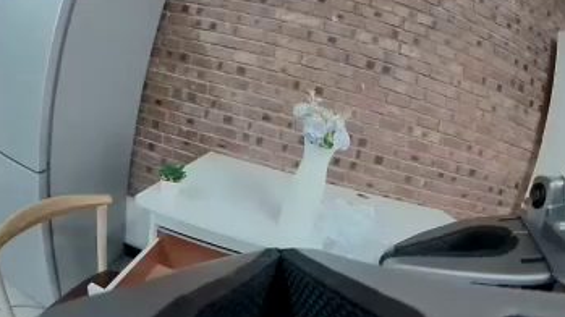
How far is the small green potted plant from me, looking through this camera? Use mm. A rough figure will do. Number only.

597

